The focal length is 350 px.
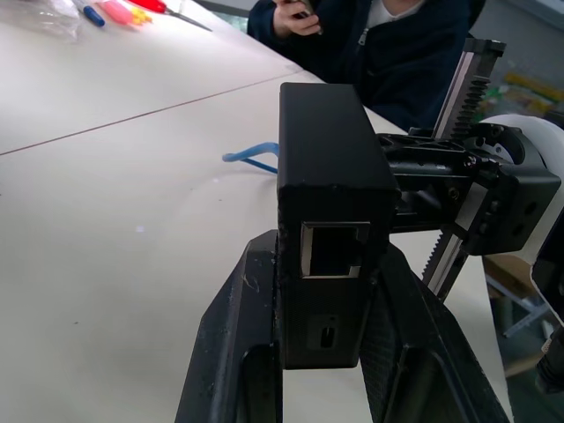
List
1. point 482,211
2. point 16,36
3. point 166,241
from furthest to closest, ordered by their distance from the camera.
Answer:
point 16,36 → point 166,241 → point 482,211

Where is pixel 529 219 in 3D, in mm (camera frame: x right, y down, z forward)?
(91, 3, 127)

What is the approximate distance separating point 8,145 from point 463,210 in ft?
0.889

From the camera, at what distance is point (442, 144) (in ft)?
0.421

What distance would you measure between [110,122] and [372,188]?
290mm

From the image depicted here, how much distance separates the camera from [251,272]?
2.94 inches

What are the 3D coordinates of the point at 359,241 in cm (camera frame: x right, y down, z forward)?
(1.5, 0.6, 6.8)

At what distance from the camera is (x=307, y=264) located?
0.231 ft

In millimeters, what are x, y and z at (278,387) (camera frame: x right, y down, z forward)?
(-1, 31, 62)

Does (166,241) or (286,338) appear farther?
(166,241)

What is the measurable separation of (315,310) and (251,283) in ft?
0.052

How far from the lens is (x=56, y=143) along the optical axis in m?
0.247

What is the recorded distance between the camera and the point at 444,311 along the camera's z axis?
0.219 ft

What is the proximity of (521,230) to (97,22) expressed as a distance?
0.499 meters

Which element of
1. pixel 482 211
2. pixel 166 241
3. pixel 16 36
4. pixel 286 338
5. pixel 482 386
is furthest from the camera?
pixel 16 36

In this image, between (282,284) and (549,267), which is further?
(549,267)

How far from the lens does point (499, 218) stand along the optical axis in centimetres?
12.2

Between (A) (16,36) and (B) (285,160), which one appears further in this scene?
(A) (16,36)

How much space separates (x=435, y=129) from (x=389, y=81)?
667 millimetres

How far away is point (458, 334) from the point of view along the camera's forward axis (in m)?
0.063

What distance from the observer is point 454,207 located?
0.425ft

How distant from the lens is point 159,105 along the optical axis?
0.347 m

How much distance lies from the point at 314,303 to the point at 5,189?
21.4 cm
